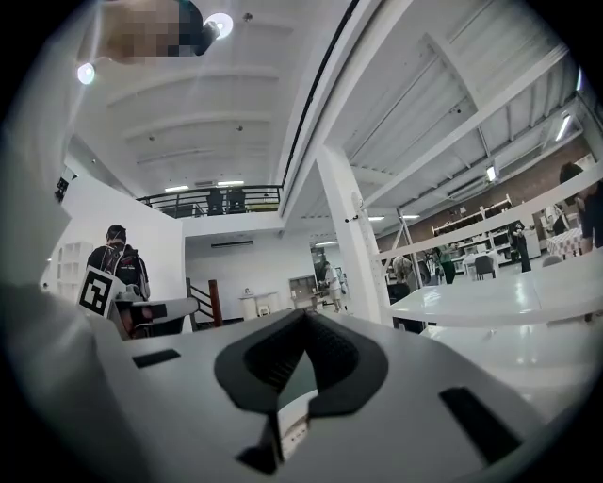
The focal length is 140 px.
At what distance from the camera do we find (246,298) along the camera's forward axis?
12.470ft

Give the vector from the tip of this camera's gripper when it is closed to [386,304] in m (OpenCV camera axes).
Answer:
(0.646, 0.453, 0.878)

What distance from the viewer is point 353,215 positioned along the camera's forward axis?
3.782ft

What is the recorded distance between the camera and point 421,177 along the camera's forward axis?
0.74m

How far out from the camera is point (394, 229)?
4824 millimetres

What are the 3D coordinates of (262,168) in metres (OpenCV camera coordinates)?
(-2.067, -3.413, 6.200)

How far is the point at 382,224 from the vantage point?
4.86m

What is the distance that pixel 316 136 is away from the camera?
141.6cm

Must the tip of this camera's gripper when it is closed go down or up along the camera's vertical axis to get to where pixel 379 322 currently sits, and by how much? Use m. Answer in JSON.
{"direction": "down", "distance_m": 0.599}

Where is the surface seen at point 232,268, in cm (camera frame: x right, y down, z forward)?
(-230.1, 88.1, 412.0)

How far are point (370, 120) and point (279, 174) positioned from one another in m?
4.43

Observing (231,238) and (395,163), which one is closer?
(395,163)

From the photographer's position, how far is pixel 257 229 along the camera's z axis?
3.42 meters

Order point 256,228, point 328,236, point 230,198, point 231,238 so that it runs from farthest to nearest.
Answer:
point 328,236 → point 231,238 → point 230,198 → point 256,228

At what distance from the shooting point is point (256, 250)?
447.0 centimetres

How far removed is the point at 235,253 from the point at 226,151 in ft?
13.74

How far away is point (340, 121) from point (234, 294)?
472.4 centimetres

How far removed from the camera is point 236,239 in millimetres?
4347

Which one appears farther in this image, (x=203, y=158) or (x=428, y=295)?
(x=203, y=158)

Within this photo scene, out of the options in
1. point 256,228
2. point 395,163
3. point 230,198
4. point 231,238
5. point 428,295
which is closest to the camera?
point 428,295

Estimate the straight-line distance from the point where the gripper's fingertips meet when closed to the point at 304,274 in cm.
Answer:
472.4

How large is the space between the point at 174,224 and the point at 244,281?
3013 mm

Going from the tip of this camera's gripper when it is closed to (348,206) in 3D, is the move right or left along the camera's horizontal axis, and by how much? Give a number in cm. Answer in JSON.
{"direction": "right", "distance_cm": 36.5}

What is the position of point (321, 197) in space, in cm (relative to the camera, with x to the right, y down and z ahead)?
(34.4, -92.3, 300.5)

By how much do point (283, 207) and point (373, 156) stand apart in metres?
2.10

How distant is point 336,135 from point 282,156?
145.15 inches

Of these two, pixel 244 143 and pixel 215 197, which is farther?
pixel 244 143
